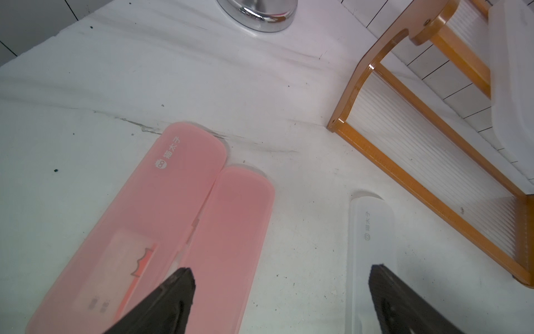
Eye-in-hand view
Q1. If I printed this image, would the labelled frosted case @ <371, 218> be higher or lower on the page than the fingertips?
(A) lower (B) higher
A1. (B) higher

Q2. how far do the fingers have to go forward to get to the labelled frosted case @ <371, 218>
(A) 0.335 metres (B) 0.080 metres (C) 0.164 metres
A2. (C) 0.164 metres

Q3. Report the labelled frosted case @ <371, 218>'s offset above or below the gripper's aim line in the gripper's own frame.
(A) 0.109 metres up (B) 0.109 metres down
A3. (B) 0.109 metres down

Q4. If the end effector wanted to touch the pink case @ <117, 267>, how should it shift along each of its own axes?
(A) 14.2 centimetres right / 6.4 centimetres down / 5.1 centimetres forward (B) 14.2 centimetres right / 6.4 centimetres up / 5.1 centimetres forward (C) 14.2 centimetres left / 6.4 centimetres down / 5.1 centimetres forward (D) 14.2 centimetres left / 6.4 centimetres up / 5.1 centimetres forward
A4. (C) 14.2 centimetres left / 6.4 centimetres down / 5.1 centimetres forward

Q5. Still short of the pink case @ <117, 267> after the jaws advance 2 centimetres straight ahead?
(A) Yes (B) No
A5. (A) Yes

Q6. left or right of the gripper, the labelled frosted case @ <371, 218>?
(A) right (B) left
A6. (A) right

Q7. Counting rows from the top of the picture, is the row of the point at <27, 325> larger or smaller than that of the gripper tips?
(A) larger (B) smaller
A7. (A) larger

